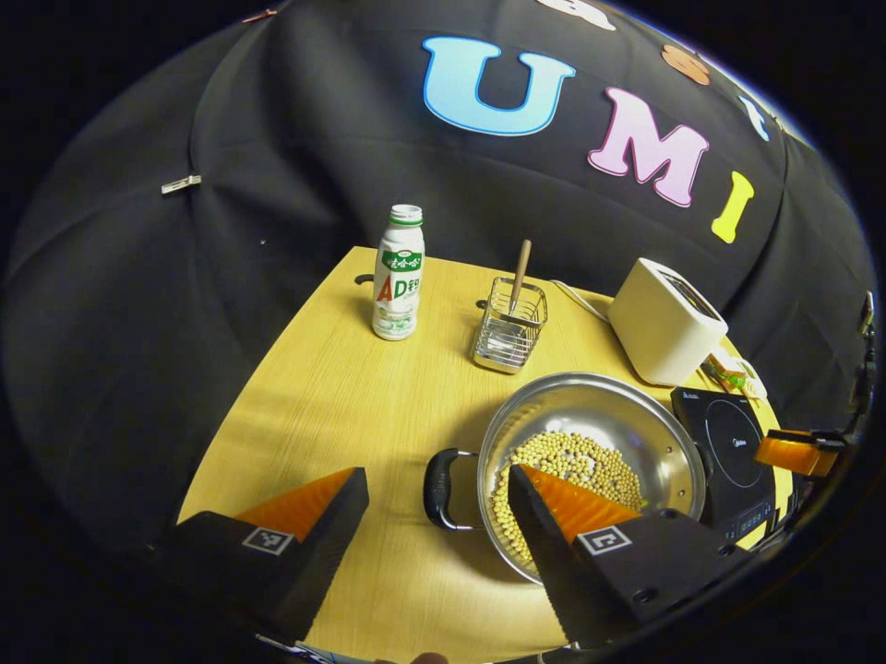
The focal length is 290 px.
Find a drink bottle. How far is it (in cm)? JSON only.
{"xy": [397, 277], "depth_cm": 33.9}
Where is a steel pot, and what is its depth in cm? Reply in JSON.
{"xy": [632, 410], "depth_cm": 29.1}
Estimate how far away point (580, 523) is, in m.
0.08
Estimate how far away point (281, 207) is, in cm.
52.5
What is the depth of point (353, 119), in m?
0.41
